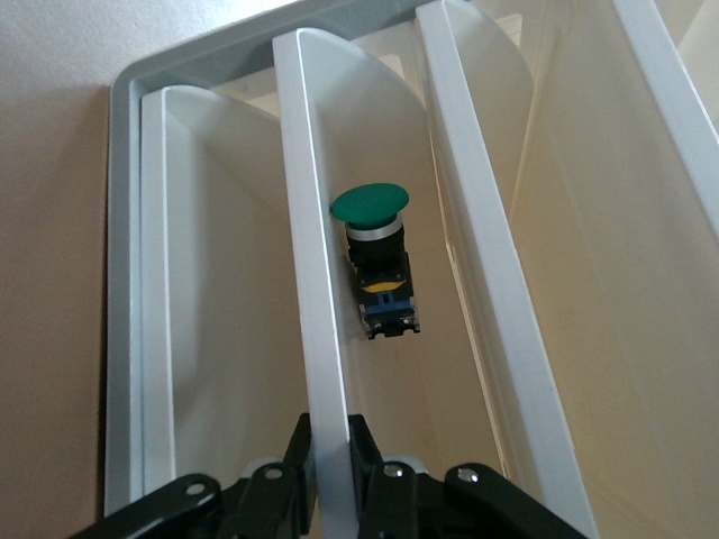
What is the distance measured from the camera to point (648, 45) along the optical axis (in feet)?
0.487

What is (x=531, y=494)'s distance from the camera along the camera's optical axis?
5.44 inches

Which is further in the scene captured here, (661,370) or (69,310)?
(661,370)

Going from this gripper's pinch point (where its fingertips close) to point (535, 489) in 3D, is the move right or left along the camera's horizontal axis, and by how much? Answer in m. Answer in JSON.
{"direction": "right", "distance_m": 0.064}

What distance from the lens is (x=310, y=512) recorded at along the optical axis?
0.134m

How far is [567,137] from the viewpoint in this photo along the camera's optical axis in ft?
0.742

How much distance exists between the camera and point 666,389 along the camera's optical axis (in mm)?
185

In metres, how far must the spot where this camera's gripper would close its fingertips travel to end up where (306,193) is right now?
0.093

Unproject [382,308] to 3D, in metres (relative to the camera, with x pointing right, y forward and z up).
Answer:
(0.010, 0.221, -0.017)

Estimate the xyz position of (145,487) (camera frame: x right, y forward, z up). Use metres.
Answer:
(-0.076, 0.150, -0.074)

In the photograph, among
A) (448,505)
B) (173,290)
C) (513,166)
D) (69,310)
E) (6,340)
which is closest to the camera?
(448,505)

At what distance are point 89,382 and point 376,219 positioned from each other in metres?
0.132

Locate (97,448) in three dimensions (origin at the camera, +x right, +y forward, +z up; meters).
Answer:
(-0.095, 0.155, -0.063)

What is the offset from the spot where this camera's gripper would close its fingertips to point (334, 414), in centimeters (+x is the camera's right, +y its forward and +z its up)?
(0.1, -2.6, 1.8)

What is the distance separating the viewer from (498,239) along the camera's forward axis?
0.499ft

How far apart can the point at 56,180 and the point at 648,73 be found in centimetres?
21.5

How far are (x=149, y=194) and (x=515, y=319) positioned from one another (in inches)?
6.13

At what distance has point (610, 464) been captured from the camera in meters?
0.273

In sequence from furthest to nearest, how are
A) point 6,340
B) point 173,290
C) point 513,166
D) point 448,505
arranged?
point 513,166 → point 173,290 → point 6,340 → point 448,505

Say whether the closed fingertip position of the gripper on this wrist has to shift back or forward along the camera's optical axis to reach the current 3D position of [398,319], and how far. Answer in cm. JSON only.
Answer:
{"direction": "forward", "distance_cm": 6.1}

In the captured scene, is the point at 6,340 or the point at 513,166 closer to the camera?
the point at 6,340

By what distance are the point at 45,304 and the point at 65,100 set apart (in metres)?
0.087

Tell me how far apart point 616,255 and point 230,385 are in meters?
0.192

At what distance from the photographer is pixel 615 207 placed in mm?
192

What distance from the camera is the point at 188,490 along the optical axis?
10.8 centimetres

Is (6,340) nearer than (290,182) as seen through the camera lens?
Yes

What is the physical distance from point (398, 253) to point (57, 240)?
0.140m
